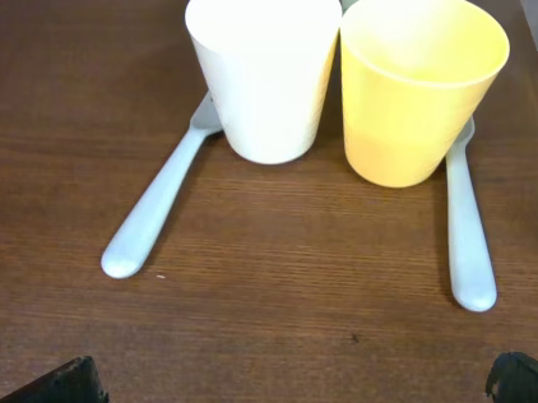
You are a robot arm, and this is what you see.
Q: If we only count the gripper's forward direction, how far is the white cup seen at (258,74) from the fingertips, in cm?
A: 13.1
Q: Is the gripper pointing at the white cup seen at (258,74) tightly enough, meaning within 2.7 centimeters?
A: no
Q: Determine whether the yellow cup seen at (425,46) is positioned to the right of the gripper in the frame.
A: yes
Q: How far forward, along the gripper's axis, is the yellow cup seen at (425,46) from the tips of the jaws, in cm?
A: 17.4
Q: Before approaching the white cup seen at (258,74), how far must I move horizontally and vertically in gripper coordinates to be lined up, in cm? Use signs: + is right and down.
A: (-2.0, -5.3)
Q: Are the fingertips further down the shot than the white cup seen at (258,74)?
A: yes
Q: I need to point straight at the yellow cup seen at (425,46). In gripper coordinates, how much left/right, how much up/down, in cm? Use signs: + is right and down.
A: (6.6, -6.4)
